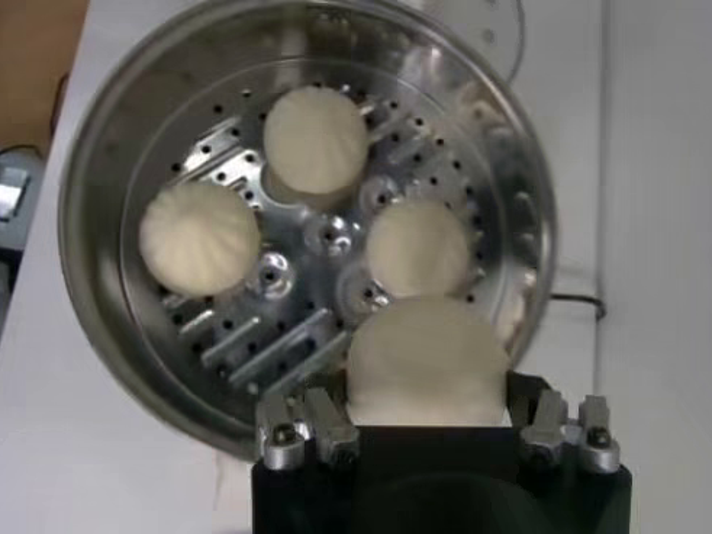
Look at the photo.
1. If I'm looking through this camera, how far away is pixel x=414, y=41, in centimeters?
Maybe 33.1 centimeters.
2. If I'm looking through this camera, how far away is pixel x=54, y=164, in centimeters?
Maybe 50.2 centimeters.
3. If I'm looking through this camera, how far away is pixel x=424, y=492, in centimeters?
Maybe 12.7 centimeters.
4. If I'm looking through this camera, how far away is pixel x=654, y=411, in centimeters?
Maybe 42.1 centimeters.
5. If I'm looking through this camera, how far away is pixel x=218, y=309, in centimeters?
Maybe 34.3 centimeters.
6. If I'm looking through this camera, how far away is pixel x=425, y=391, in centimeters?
Maybe 21.0 centimeters.
